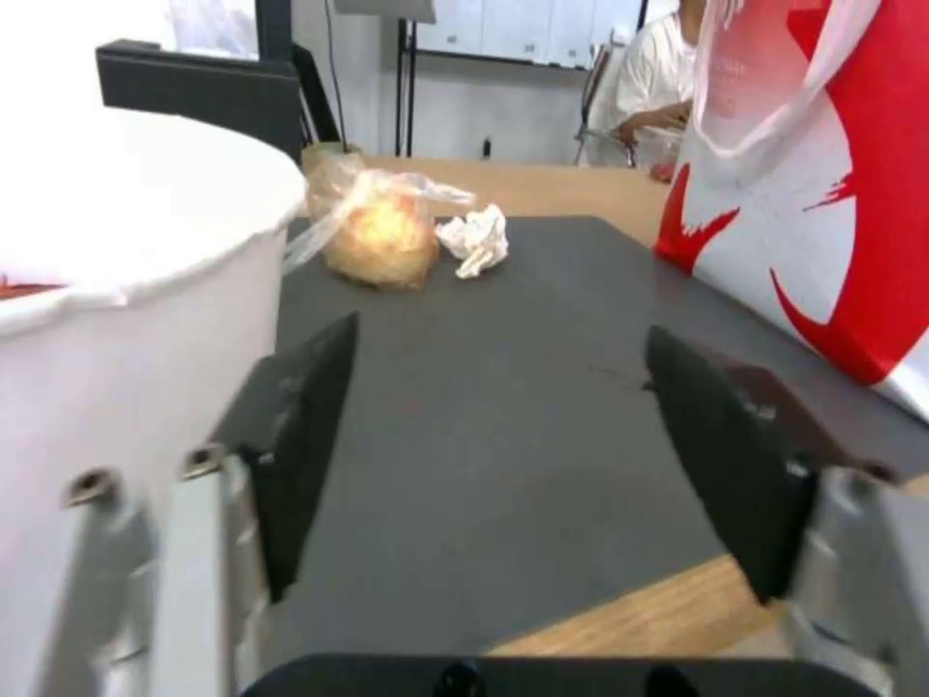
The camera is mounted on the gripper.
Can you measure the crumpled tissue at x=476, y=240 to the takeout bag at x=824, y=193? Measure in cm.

25.7 cm

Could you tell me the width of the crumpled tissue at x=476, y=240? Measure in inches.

2.1 in

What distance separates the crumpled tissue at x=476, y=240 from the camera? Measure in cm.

40.7 cm

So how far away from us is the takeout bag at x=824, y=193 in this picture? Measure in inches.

13.1 in

